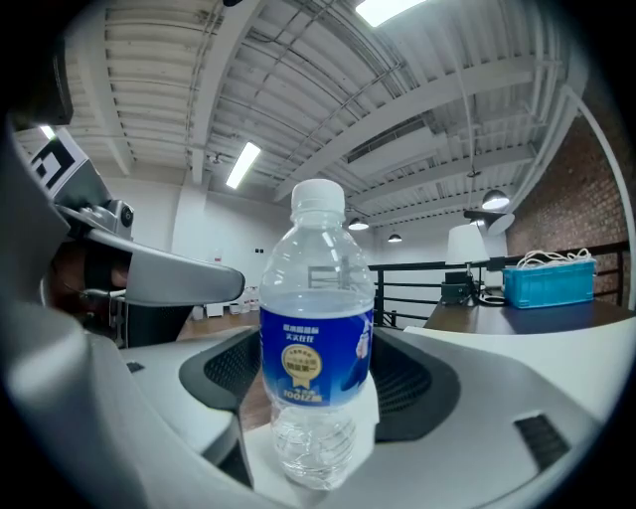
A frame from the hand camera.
From the viewpoint of this shot, is the spot at column 267, row 199 under 6 m away? (yes/no)
Yes
From the viewpoint of this shot, is the spot at column 293, row 179 under 4.1 m away? (yes/no)
Yes
From the viewpoint of this shot, is the spot at column 253, row 119 under 3.2 m away? (yes/no)
Yes
